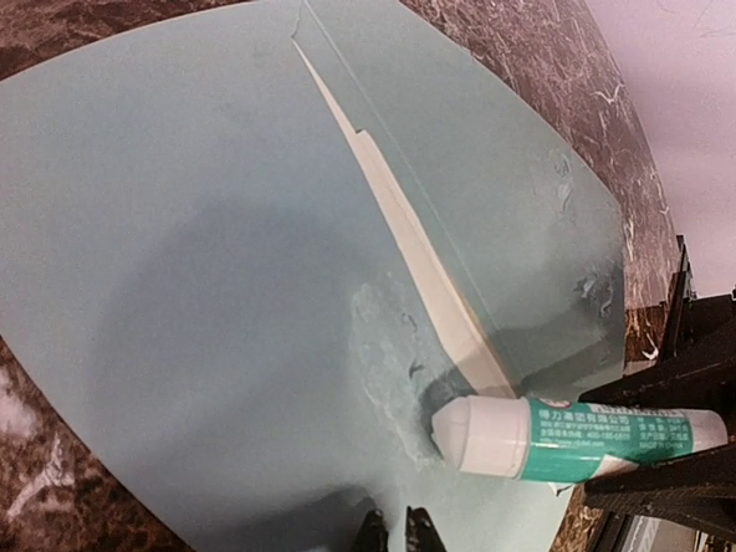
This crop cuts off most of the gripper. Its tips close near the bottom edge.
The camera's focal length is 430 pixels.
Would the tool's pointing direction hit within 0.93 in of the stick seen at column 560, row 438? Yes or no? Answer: no
